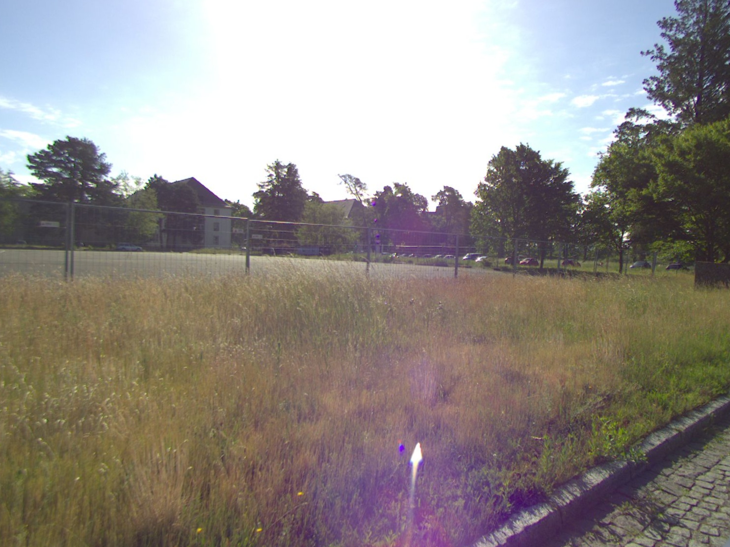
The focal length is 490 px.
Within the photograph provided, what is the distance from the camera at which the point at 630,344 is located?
628 cm

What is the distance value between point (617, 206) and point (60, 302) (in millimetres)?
38693

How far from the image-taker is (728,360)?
6.64 meters

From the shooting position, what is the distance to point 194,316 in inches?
197

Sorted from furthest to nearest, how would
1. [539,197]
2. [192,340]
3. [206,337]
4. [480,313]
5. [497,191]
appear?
[497,191]
[539,197]
[480,313]
[206,337]
[192,340]

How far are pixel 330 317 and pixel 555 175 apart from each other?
41289mm

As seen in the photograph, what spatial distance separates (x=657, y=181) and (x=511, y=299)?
2860 cm

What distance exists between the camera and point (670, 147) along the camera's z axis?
35.0 meters

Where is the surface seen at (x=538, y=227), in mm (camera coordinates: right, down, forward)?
(15976, -4069, 44292)

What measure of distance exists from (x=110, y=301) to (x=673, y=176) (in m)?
34.5

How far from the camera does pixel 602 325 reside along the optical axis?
232 inches

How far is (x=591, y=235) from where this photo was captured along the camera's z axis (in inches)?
1546

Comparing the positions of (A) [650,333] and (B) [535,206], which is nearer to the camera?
(A) [650,333]

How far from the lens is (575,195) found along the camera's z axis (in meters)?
42.4

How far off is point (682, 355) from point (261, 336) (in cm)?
540

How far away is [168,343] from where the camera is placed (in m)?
5.02

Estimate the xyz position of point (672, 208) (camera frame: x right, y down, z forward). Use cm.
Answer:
(2138, -436, 3322)

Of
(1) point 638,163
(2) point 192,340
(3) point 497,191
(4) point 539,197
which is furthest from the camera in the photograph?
(3) point 497,191

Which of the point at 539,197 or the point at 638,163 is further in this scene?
the point at 539,197

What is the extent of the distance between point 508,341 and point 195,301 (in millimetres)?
4215

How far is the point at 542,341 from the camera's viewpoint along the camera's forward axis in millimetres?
6285

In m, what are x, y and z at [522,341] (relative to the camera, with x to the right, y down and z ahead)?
(2.14, 0.89, 6.56)

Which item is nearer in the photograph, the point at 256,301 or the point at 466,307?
the point at 256,301
